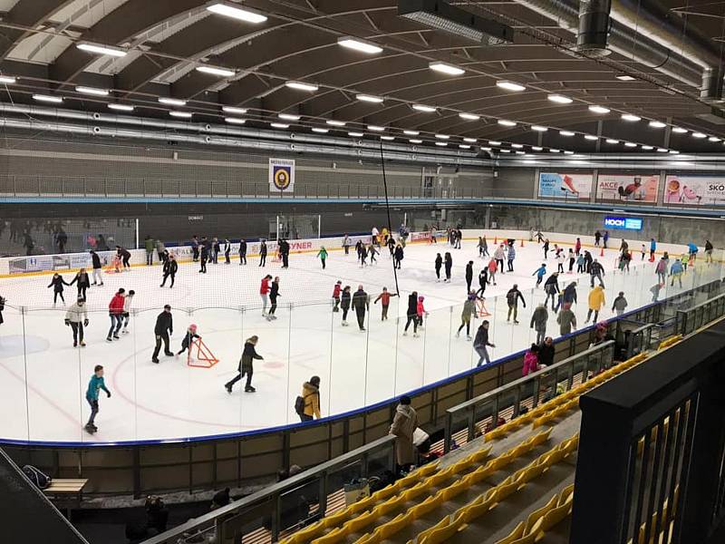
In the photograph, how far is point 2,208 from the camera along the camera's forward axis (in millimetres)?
22875

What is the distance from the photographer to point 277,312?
1184cm

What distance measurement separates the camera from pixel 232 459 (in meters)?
9.23

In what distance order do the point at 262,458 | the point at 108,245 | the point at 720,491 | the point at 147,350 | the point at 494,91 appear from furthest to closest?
1. the point at 108,245
2. the point at 494,91
3. the point at 147,350
4. the point at 262,458
5. the point at 720,491

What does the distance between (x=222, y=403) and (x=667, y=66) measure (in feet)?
34.1

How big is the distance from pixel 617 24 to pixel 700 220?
33.2 m

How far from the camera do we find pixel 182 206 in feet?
95.6

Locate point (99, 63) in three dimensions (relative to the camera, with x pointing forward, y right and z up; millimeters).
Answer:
(18734, -8275, 6537)

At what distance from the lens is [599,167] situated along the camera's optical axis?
42812 millimetres

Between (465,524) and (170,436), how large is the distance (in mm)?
6476

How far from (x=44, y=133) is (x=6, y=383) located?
17.4m

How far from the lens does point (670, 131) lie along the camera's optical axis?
37.2 metres

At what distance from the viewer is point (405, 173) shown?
43.3 meters

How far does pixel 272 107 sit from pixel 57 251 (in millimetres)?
10446

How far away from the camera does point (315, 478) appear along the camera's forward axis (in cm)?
557

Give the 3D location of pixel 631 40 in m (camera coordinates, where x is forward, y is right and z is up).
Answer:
(9.86, 4.44, 3.83)

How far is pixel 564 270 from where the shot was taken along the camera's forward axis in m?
27.5

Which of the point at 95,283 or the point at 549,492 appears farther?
the point at 95,283

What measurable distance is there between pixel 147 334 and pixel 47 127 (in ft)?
53.8

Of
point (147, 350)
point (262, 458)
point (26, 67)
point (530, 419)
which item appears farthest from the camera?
point (26, 67)

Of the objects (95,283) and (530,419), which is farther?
(95,283)

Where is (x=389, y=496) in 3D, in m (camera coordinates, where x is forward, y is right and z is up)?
(5.59, 0.25, -2.11)
